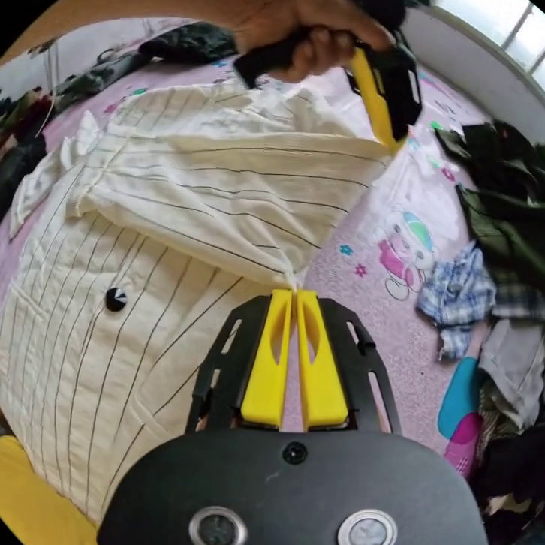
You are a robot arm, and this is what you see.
Prompt: Depth-wise, which is further back, point (455, 371) or point (267, 386)?
Response: Point (455, 371).

Prompt: Report the depth value at point (298, 127).
Response: ~23.7 centimetres.

Prompt: Which one is more in the foreground, point (146, 142) or point (390, 368)?
Response: Point (390, 368).

Prompt: So how far is point (390, 368) from point (298, 127)?
Response: ~30.1 centimetres.

Prompt: Tell me how far into the scene point (386, 191) sits, measured from the camera.
Response: ~23.2 centimetres.

Prompt: Are the camera and point (432, 182) separated by more than 11 centimetres? Return a boolean.
Response: True

Prompt: What distance separates point (455, 371) from point (386, 191)?
Response: ~23.7 centimetres.

Prompt: Point (432, 182) to point (146, 142), how far?
Response: ~42.5 centimetres.

